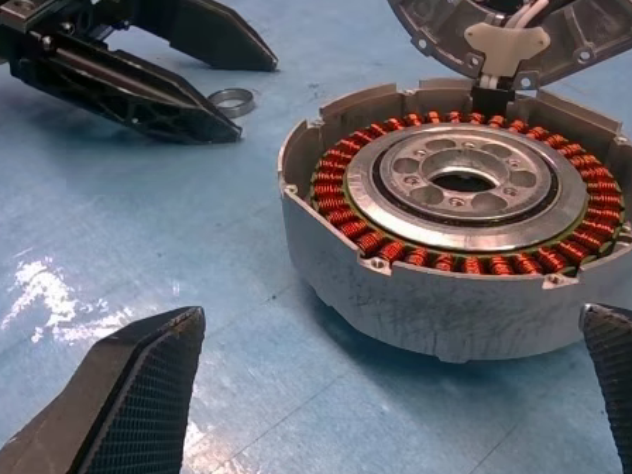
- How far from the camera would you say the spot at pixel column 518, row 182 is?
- 14.4 centimetres
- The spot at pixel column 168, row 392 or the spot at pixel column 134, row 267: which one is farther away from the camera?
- the spot at pixel column 134, row 267
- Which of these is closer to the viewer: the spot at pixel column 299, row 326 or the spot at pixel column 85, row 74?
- the spot at pixel column 299, row 326
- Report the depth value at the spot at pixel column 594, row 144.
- 16.0 centimetres
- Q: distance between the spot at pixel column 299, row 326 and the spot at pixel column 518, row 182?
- 6.9 centimetres
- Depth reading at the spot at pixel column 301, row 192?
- 15.5 centimetres
